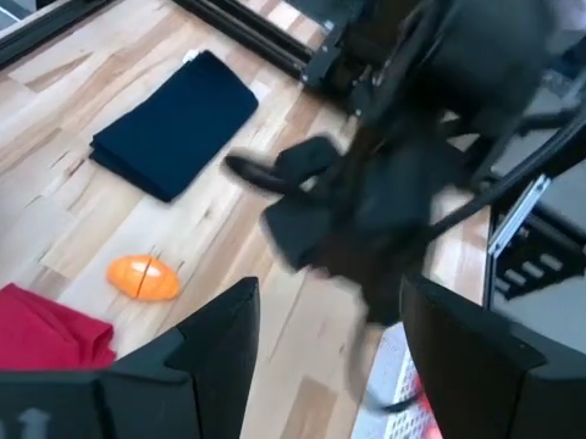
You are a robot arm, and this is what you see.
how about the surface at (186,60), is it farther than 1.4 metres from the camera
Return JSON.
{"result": false}
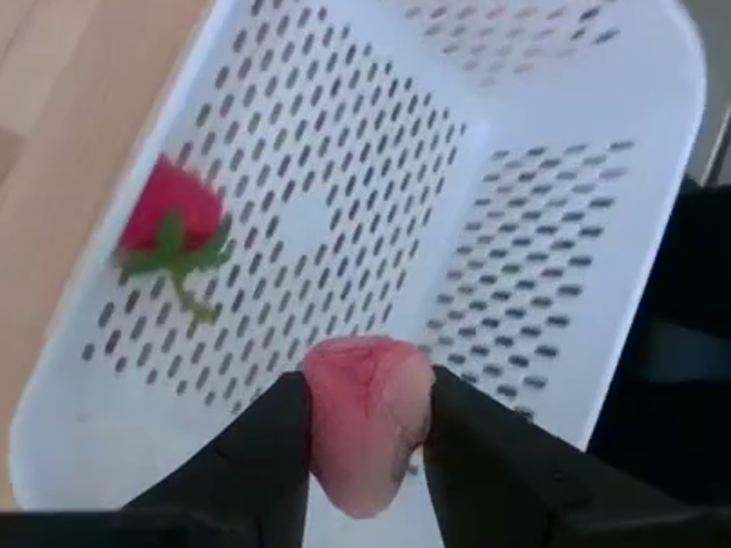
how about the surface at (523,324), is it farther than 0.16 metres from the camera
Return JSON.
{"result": true}
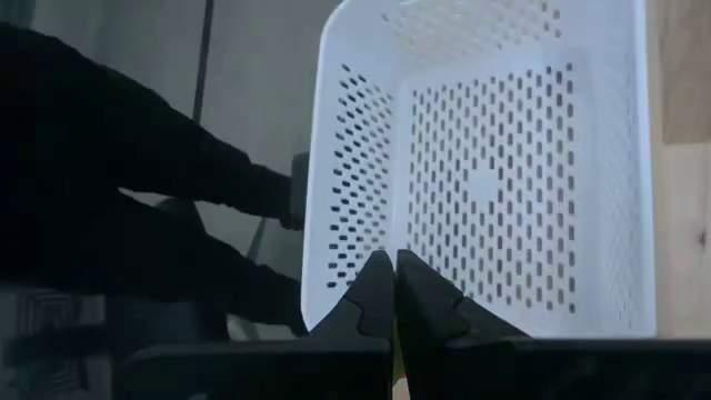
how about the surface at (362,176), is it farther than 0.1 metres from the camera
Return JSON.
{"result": true}
